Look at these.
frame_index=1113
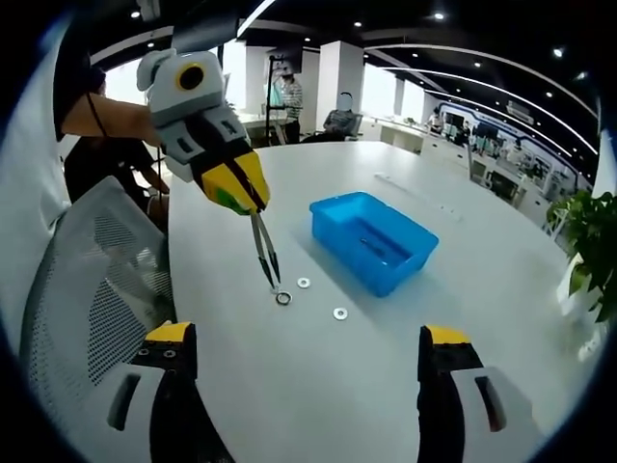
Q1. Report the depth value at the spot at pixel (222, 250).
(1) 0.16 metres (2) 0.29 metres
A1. 2

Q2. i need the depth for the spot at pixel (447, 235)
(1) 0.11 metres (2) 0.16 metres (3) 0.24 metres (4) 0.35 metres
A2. 4

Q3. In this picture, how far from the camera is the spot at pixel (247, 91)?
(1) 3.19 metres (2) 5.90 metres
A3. 1

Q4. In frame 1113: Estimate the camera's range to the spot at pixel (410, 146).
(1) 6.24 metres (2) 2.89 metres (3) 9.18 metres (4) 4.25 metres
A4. 2

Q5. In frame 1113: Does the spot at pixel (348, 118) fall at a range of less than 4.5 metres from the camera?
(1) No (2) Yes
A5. 2

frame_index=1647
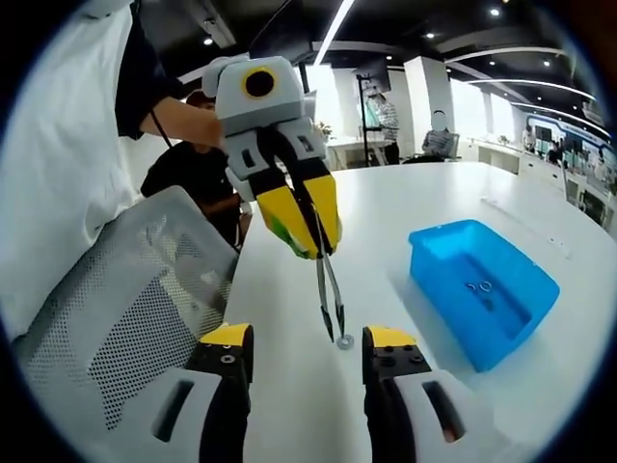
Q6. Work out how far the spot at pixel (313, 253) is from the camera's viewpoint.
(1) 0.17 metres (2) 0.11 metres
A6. 2

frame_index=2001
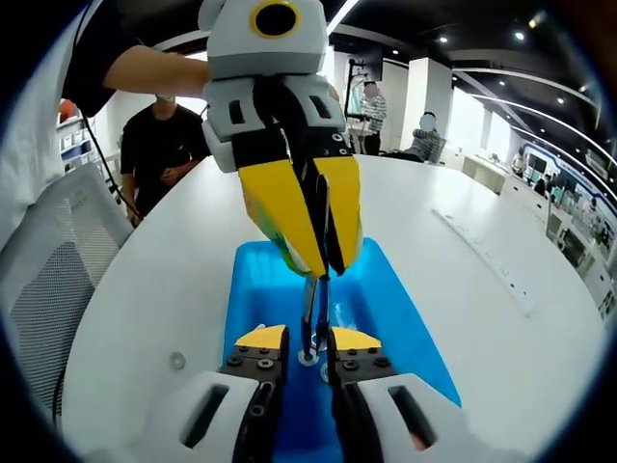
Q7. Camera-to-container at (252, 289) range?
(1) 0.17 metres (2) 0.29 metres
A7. 1

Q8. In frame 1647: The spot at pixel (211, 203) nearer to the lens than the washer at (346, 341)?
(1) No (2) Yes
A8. 1

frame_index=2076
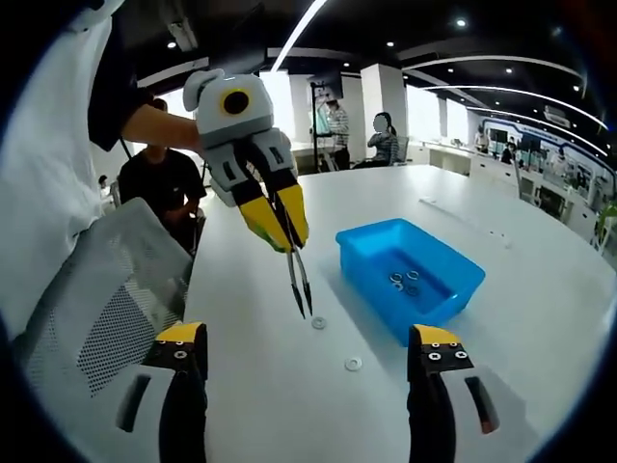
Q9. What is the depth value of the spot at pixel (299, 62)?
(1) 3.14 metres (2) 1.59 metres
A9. 1

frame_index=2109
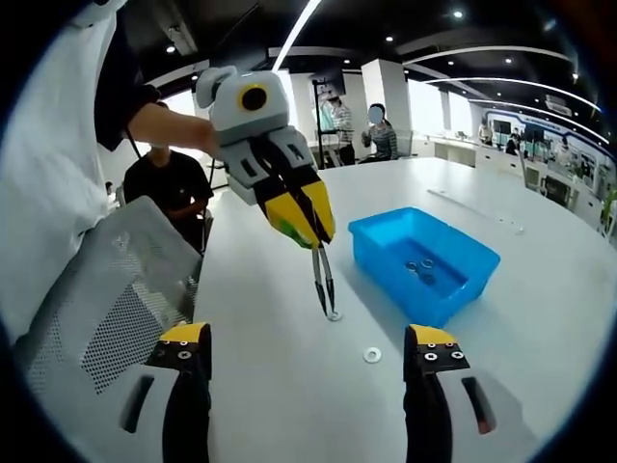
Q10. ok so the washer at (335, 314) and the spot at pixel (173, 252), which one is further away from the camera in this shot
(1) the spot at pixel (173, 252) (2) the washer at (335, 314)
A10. 1

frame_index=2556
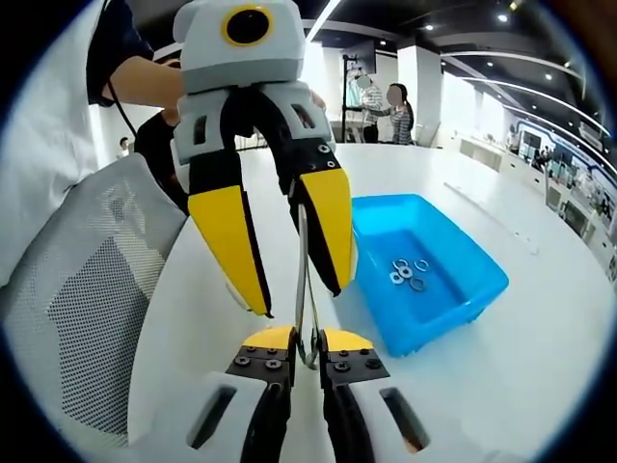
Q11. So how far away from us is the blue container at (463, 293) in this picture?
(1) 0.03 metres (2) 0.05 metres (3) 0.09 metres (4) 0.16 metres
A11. 4

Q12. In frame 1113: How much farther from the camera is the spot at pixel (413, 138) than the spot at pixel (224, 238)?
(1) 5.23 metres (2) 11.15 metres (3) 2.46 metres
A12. 3

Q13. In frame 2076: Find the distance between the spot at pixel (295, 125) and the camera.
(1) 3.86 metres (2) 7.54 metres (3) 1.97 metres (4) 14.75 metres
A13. 1

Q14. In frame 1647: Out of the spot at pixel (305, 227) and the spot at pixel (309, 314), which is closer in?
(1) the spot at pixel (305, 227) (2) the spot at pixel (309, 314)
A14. 1

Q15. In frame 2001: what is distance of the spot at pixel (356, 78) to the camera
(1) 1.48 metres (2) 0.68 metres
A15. 1

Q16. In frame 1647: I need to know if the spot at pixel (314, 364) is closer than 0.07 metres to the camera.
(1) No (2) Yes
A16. 1

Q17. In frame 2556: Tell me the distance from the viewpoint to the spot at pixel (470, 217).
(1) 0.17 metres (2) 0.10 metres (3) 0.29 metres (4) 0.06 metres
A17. 3

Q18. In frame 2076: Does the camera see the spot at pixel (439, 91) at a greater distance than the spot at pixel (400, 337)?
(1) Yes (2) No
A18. 1

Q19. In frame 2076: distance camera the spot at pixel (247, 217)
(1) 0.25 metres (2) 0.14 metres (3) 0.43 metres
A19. 2

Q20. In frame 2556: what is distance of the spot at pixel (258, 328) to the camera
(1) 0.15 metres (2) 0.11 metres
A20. 1

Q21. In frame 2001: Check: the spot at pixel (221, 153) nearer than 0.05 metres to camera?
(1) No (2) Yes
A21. 1

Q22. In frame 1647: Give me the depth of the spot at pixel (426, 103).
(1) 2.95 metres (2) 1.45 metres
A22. 1

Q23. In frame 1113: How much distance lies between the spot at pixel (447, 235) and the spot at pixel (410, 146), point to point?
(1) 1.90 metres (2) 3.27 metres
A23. 2

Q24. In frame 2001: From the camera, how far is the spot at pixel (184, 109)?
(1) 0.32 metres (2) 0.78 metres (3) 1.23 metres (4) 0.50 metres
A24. 2

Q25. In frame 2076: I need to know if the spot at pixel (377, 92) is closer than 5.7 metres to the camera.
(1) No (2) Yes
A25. 2

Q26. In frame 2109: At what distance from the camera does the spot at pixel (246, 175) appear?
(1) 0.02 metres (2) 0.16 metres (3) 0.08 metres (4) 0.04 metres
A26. 2

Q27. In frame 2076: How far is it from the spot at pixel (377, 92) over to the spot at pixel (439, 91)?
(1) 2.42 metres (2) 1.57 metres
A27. 1

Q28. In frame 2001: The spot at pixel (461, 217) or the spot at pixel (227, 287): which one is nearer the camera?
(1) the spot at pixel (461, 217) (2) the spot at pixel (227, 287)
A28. 2

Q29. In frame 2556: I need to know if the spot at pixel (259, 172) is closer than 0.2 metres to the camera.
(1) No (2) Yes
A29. 1

